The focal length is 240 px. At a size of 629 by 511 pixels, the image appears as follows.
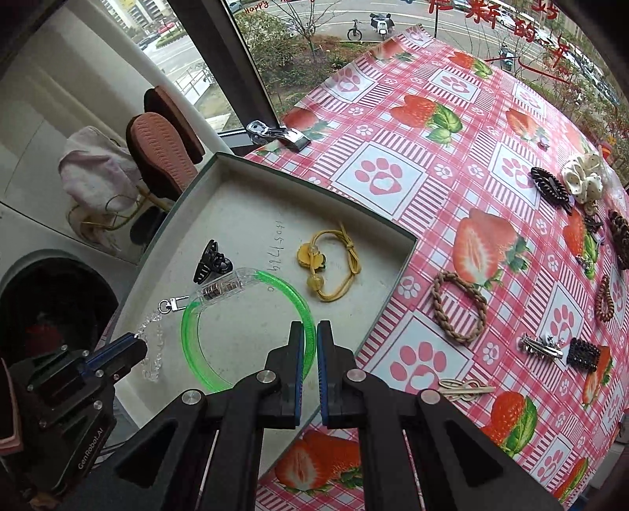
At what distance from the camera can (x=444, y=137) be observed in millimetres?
212

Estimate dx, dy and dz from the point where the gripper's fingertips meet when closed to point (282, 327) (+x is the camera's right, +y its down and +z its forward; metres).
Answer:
(-0.022, 0.011, 0.062)

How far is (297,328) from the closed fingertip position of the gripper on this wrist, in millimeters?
22

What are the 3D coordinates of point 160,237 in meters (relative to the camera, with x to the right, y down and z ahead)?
(-0.149, -0.031, 0.211)

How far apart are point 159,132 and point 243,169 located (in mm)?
283

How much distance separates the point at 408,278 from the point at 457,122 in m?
0.21

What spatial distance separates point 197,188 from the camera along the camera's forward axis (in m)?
0.22

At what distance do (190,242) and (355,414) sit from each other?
23.1 cm

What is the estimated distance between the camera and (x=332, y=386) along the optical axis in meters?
0.08

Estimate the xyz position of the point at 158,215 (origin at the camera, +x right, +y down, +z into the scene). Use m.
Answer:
(-0.476, -0.167, 0.652)

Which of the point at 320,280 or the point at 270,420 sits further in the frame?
the point at 320,280

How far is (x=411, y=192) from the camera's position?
0.20m

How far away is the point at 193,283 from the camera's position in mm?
219

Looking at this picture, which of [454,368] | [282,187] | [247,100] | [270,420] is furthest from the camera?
[247,100]

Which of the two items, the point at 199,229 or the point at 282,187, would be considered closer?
the point at 282,187

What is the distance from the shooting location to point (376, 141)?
0.23 metres

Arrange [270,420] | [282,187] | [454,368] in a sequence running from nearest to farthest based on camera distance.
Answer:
[270,420] < [454,368] < [282,187]

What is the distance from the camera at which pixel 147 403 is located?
197 millimetres

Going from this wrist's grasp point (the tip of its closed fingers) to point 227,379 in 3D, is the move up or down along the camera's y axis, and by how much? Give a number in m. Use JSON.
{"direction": "down", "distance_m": 0.060}

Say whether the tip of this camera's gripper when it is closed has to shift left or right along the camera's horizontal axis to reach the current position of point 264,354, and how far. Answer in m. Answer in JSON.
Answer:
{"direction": "left", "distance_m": 0.037}

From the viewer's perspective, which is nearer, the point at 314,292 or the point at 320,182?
the point at 314,292

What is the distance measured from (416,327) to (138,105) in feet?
2.39

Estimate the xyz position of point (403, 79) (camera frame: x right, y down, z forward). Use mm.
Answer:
(138, -273, 250)

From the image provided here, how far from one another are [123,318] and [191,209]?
142 mm

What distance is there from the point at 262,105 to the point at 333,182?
22.92 inches

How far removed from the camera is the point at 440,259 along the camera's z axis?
7.22 inches

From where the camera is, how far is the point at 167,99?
1.184ft
